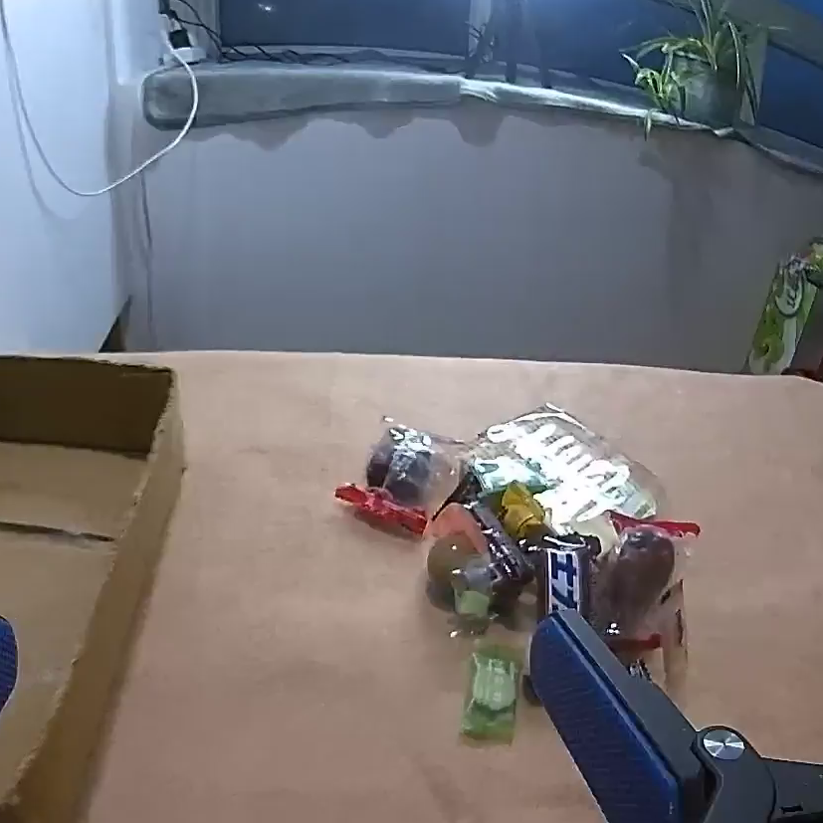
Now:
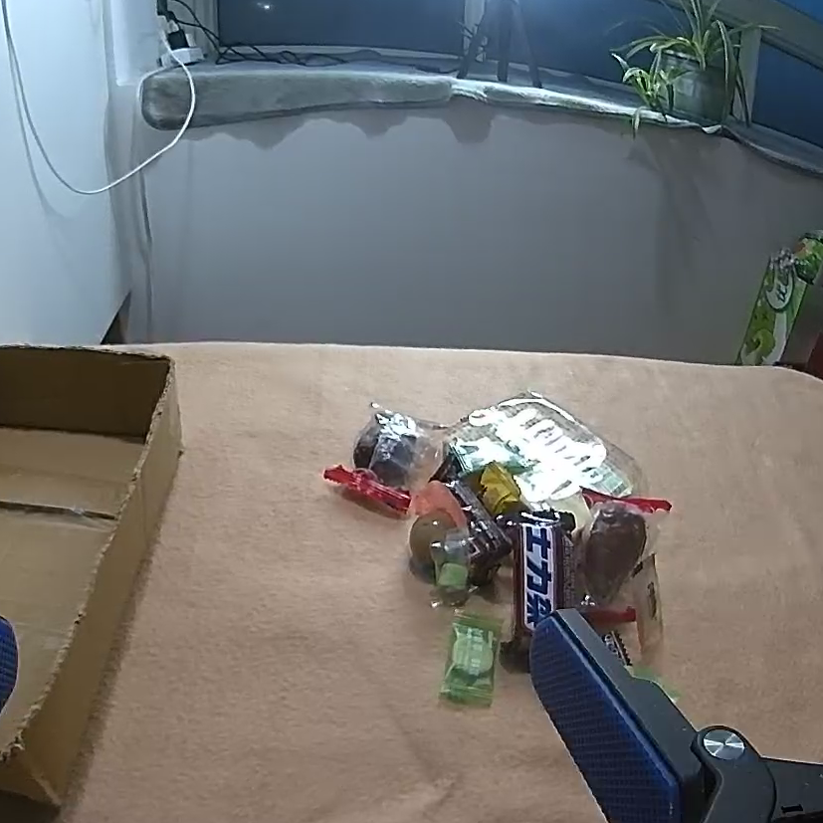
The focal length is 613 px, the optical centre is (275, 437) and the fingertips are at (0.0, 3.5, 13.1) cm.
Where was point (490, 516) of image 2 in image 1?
[511, 541]
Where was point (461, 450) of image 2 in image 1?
[480, 468]
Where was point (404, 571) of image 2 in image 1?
[421, 598]
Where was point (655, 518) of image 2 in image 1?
[683, 543]
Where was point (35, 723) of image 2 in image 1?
[31, 773]
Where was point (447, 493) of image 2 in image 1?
[466, 515]
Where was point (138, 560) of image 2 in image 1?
[140, 586]
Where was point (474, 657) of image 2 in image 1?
[496, 691]
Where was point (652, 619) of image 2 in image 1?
[677, 647]
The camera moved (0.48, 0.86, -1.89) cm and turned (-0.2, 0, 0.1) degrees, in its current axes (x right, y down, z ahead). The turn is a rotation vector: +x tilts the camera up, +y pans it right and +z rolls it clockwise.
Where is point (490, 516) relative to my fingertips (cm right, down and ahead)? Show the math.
Match in image 1: (511, 541)
Lens distortion: too large to triangulate
Depth by eye ≈ 30.2 cm
Right of the camera ≈ 11.1 cm
Down from the camera ≈ 4.1 cm
Offset = (right, down, depth) - fingertips = (11.1, 4.1, 30.2) - (0.0, 3.5, 13.1) = (11.1, 0.6, 17.1) cm
Between the fingers? no
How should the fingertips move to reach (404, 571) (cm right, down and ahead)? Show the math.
Match in image 1: (421, 598)
Lens distortion: too large to triangulate
Depth by eye ≈ 31.1 cm
Right of the camera ≈ 6.8 cm
Down from the camera ≈ 7.0 cm
Offset = (right, down, depth) - fingertips = (6.8, 7.0, 31.1) - (0.0, 3.5, 13.1) = (6.8, 3.5, 18.0) cm
Between the fingers? no
